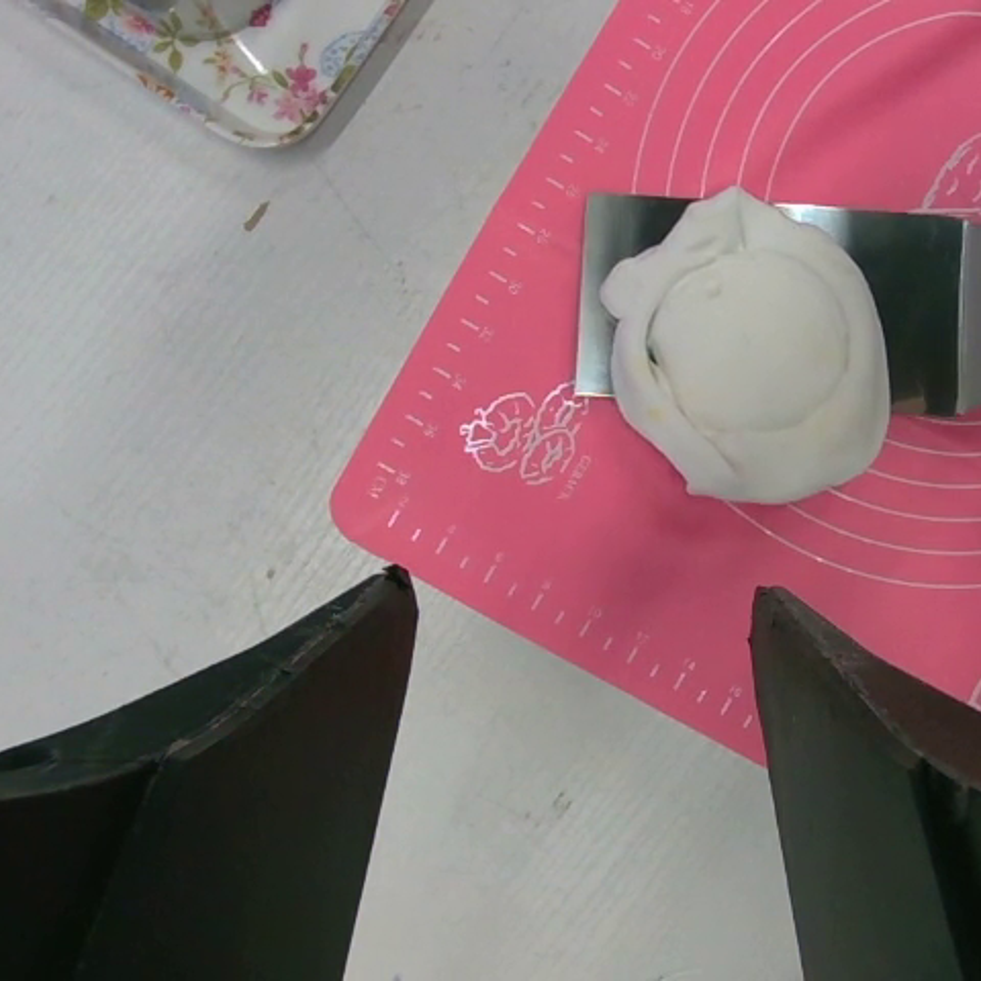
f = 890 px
**Question:** What's the z-distance of the dough from the camera, in inches? Number only.
**Answer:** 10.9

**Question:** The dough width, in inches? Number only.
**Answer:** 3.4

